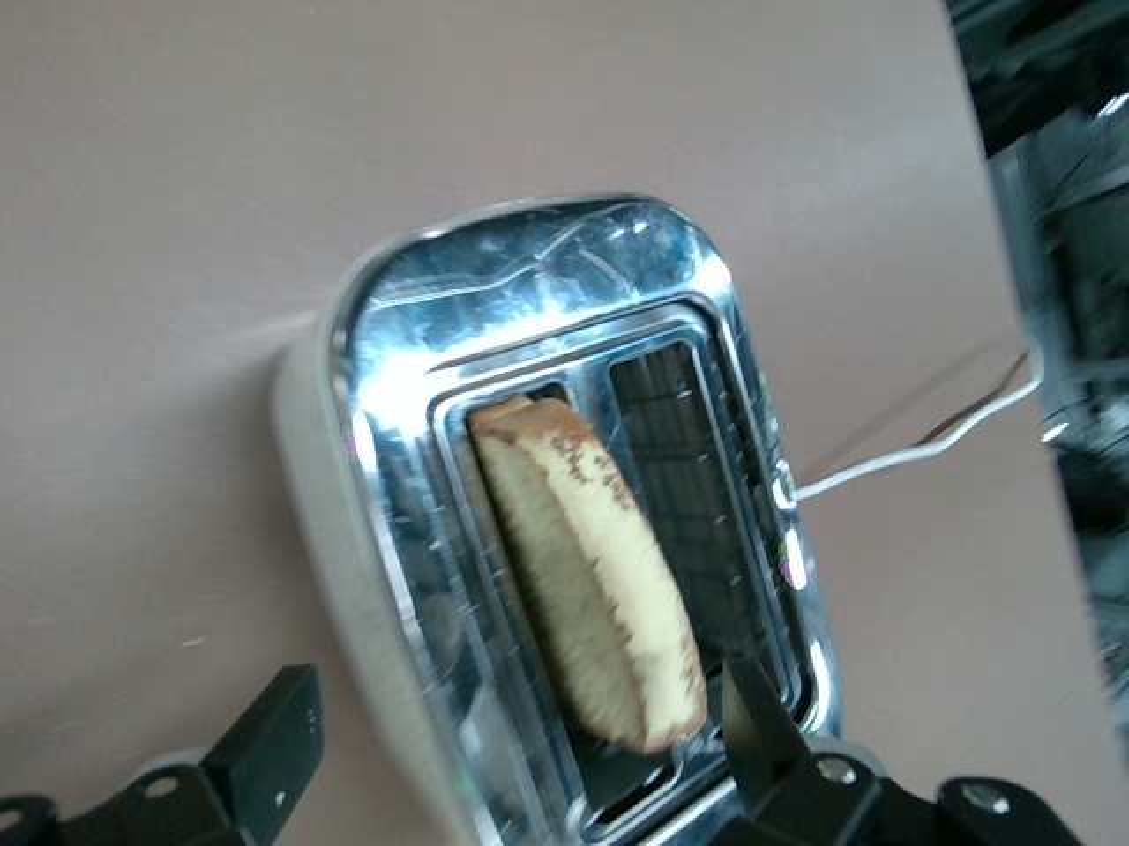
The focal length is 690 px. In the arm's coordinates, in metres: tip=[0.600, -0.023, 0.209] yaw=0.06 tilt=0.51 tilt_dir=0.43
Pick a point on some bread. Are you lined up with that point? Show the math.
Bread: pixel (590, 575)
Where the gripper would land: (471, 640)
Offset right in the image ~ 0.016 m
Offset up in the image ~ 0.022 m
Image right, in the arm's axes = (cos(yaw), sin(yaw)) = (cos(0.06), sin(0.06)) = (0.998, 0.060)
Image up, in the arm's axes = (-sin(yaw), cos(yaw)) = (-0.060, 0.998)
Move = offset right * image right + offset up * image up = 0.016 * (0.998, 0.060) + 0.022 * (-0.060, 0.998) = (0.015, 0.023) m
Goal = tip + move = (0.600, -0.023) + (0.015, 0.023) = (0.615, 0.000) m
Length of the move = sqrt(0.015**2 + 0.023**2) = 0.027 m
Lined up (within 0.02 m)? 0.027 >= 0.02, so no
